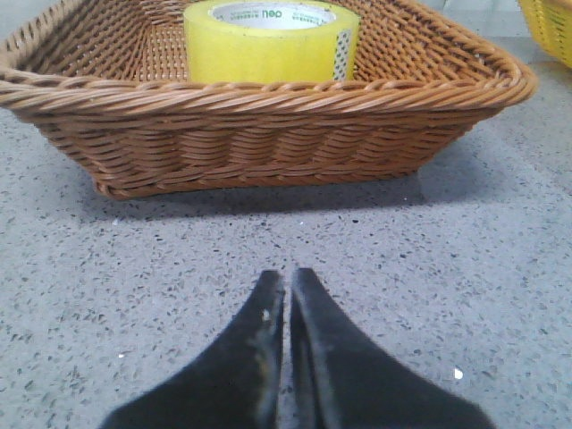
The camera is separated from pixel (101,25) by 30.7 cm.
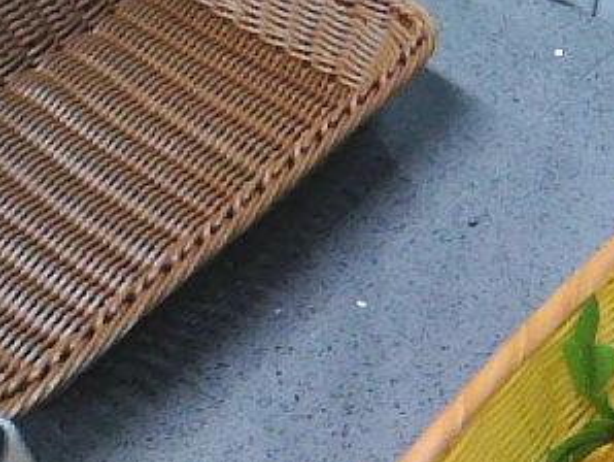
The camera is separated from pixel (569,248) by 54.3 cm.
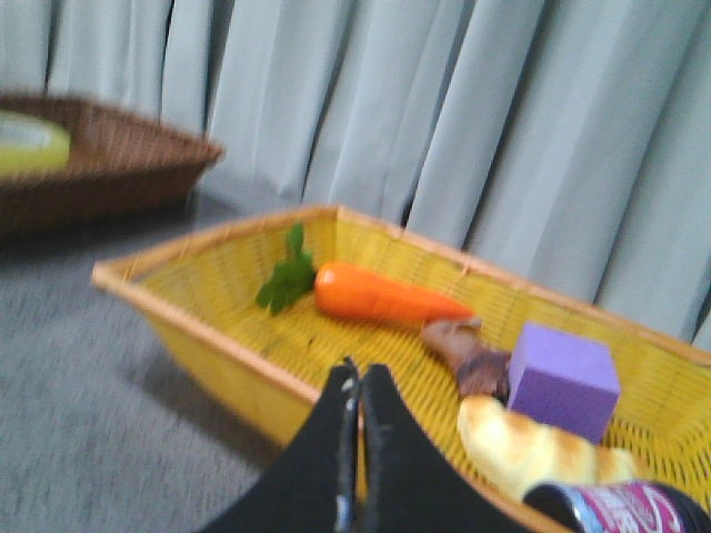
The camera is separated from pixel (456,214) by 66.1 cm.
